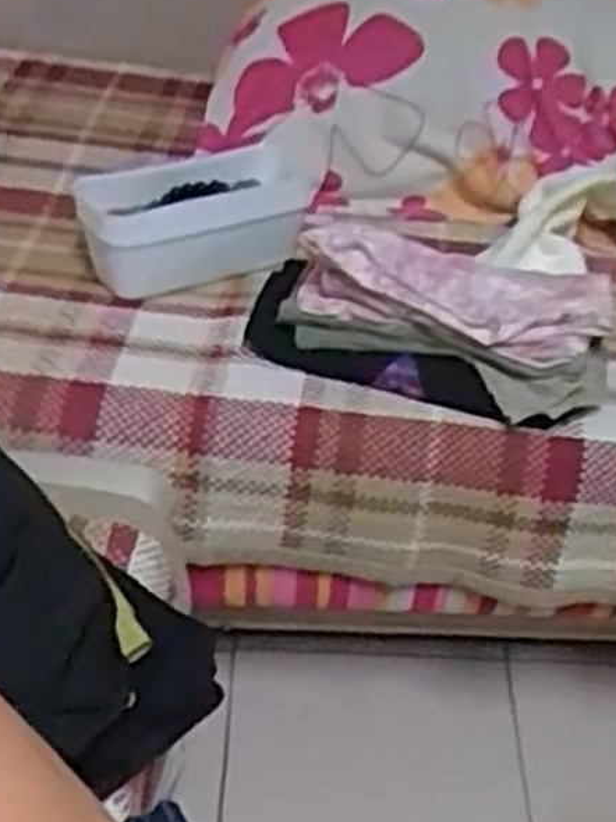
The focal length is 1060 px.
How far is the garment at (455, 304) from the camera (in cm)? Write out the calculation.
Endpoints: (302, 255), (611, 328)
True span ≈ 27.1 cm
Apparent span = √((611 - 302)² + (328 - 255)²) = 318 px
Distance = focal length · true span / apparent span = 1060 · 27.1 / 318 = 90.3 cm
